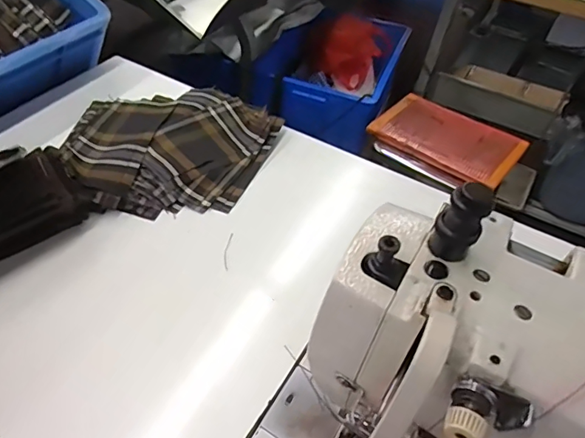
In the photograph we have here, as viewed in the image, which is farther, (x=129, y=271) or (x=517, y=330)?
(x=129, y=271)

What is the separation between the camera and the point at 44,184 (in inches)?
19.00

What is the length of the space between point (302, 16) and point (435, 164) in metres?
0.692

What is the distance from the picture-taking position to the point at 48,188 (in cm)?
47.7

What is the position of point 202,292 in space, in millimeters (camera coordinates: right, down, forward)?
(-96, 79, 499)

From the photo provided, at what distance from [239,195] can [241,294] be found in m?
0.124

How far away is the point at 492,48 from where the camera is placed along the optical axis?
2.365 m

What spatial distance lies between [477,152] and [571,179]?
0.537 meters

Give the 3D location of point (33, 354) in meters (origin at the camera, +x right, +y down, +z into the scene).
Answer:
(-0.242, 0.126, 0.424)

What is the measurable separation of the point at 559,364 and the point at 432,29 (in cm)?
146.7

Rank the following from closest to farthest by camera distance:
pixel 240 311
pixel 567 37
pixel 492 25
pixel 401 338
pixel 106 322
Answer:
pixel 401 338 → pixel 106 322 → pixel 240 311 → pixel 567 37 → pixel 492 25

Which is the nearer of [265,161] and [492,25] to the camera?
[265,161]

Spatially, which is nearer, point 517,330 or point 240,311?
point 517,330

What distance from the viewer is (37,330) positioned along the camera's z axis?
429 mm

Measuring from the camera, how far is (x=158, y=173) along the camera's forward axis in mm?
547

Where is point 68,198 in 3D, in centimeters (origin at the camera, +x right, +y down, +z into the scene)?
(-24.0, -2.2, 49.1)

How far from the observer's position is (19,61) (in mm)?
603

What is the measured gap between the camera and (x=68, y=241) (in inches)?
19.24

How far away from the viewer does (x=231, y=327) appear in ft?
1.679

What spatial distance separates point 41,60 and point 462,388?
0.671 metres

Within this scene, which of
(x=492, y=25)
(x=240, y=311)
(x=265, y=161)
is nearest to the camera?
(x=240, y=311)

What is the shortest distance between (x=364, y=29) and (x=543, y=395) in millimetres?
1390

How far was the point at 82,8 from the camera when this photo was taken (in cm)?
69.4
